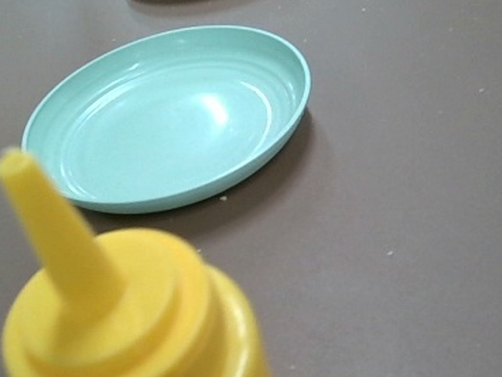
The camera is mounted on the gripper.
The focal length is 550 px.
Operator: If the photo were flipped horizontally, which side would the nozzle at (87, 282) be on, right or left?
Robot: right
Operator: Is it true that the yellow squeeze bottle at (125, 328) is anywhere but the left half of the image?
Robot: no
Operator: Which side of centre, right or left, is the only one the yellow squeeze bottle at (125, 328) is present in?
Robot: left
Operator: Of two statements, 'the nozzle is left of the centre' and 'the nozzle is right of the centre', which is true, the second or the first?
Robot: the first
